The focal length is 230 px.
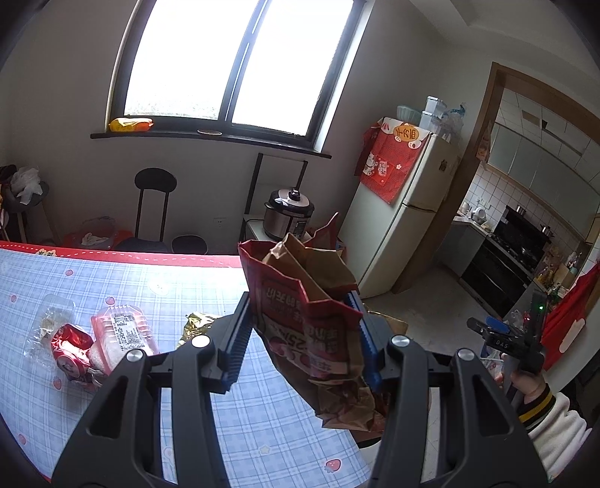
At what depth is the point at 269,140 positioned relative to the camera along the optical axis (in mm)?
1425

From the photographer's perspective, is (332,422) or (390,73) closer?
(332,422)

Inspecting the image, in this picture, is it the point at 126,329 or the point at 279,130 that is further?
the point at 279,130

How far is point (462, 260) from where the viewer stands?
2584mm

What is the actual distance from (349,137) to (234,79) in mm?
915

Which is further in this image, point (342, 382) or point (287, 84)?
point (287, 84)

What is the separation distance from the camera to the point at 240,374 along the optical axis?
0.376 meters

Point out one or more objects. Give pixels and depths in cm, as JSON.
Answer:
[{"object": "bench", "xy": [113, 285], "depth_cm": 41.7}, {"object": "crumpled red snack bag", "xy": [311, 319], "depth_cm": 8.2}]

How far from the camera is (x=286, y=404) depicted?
33.9cm

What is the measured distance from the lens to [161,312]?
1.397 feet

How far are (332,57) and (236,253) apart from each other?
1.656 metres

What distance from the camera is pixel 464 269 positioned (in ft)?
8.377

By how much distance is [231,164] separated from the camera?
4.266ft

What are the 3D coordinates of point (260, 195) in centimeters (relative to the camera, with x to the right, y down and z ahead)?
(-27.4, -30.6, 153.0)

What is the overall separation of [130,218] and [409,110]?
1.953 m

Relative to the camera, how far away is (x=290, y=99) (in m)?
1.371

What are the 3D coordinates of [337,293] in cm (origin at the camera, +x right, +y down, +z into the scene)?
(1.8, 2.5, 10.8)

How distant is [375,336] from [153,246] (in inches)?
45.79
